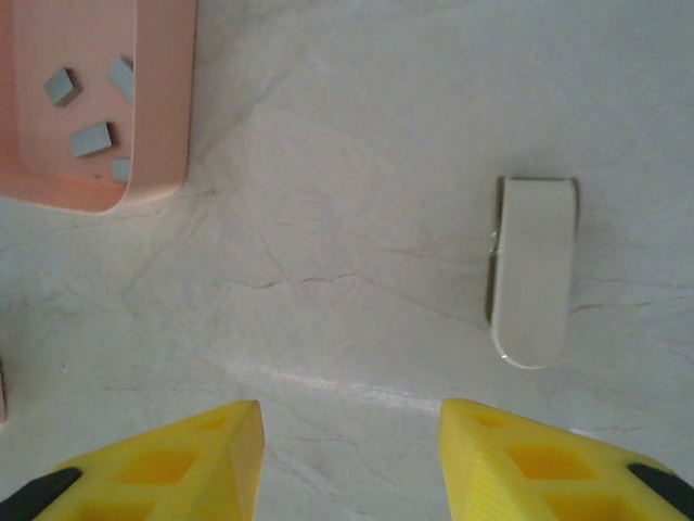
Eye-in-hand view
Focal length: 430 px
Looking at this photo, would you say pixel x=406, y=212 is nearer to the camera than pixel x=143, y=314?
yes
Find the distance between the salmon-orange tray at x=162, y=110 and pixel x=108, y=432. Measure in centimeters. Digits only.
20.3
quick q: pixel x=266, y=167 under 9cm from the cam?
no
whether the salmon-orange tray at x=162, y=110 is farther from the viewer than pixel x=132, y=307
no
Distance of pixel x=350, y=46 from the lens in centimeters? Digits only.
17.9
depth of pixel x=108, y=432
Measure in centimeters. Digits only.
26.5
